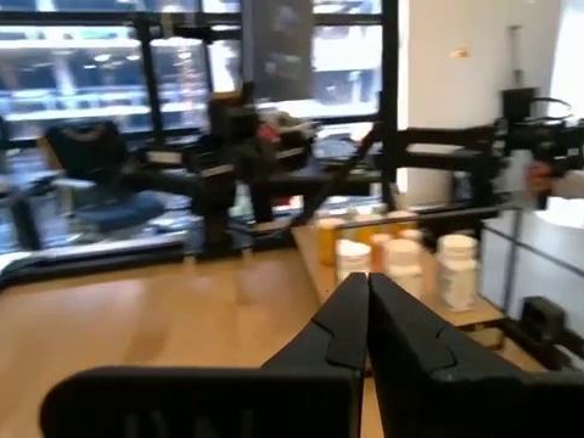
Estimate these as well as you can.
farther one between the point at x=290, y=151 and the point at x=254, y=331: The point at x=290, y=151.
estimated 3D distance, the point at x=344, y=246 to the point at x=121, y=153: 110.9 inches.
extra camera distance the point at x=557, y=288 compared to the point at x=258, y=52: 42.3 inches.
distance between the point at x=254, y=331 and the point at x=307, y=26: 46.8 inches.
